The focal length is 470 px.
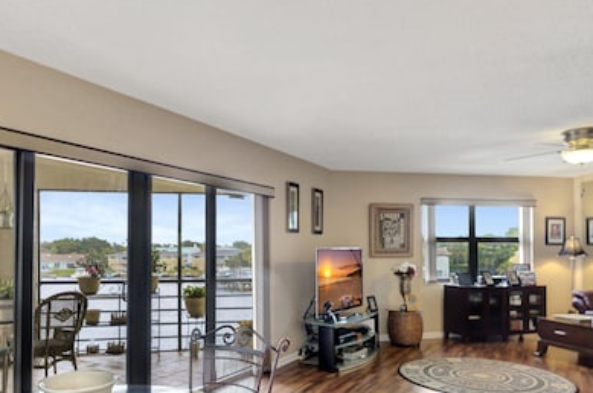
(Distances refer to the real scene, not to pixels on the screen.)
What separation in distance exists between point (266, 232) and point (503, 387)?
2.77 m

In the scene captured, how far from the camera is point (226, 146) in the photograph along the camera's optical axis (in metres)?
4.49

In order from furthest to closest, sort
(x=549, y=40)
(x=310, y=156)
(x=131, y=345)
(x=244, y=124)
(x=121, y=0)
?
1. (x=310, y=156)
2. (x=244, y=124)
3. (x=131, y=345)
4. (x=549, y=40)
5. (x=121, y=0)

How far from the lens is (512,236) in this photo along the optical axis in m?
7.55

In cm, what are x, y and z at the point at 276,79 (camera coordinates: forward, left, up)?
(314, 14, 75)

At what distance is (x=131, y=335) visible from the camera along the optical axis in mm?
3381

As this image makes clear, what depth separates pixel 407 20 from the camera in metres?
2.41

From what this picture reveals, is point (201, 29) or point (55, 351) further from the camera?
point (55, 351)

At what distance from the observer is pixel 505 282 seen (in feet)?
23.0

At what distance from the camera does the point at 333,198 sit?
6.75 metres

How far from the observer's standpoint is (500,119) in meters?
4.26

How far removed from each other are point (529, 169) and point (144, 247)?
5596 millimetres

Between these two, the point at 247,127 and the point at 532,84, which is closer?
the point at 532,84

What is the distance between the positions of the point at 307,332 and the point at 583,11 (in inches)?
173

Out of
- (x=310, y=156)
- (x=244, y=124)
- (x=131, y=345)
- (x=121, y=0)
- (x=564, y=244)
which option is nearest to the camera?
(x=121, y=0)

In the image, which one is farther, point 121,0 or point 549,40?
point 549,40

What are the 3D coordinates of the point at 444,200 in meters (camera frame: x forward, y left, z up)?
(7.24, -2.16, -0.09)

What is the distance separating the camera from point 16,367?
2.58m

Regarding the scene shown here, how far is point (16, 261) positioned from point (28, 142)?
718 millimetres

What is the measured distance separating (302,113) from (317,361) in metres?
2.94

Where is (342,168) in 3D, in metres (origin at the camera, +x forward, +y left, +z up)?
(6.68, -0.61, 0.37)

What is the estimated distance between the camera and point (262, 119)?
407 cm

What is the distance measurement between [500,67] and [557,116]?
57.5 inches
